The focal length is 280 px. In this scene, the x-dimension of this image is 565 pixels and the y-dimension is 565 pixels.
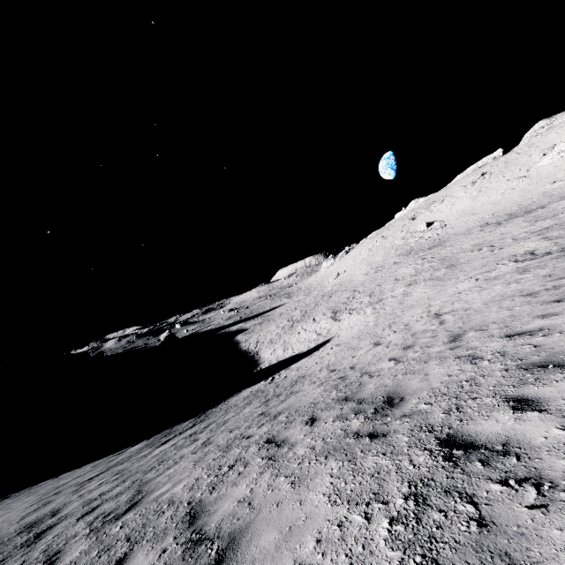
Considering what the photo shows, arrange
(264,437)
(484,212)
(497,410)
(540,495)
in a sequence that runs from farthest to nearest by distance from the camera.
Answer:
1. (484,212)
2. (264,437)
3. (497,410)
4. (540,495)

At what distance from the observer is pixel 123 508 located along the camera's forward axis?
6117mm

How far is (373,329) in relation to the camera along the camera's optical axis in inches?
777

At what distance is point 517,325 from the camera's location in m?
6.68

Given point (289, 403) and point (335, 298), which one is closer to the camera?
point (289, 403)

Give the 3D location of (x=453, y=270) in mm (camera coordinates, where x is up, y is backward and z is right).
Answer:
(985, -23359, 14125)

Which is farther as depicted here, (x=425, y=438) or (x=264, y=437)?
(x=264, y=437)

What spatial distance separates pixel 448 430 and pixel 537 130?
7512cm

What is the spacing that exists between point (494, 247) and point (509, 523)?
26.5 metres

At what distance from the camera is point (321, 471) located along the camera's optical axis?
160 inches

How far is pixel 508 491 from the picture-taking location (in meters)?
2.42

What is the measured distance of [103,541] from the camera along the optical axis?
15.6 feet

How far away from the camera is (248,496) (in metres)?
4.29

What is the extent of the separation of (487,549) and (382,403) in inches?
153

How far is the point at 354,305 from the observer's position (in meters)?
33.8

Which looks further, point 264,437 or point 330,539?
point 264,437

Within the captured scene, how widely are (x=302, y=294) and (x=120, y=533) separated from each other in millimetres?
69779

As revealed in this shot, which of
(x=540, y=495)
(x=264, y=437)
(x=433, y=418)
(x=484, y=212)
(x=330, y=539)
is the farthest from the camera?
(x=484, y=212)

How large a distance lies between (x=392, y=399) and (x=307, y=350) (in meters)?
21.5

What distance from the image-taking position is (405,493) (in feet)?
9.60

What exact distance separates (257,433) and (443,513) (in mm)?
5757

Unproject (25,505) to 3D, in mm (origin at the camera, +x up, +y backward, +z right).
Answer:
(-8470, -10734, -9778)

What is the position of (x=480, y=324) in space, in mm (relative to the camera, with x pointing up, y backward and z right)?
(-1244, -8383, 5881)
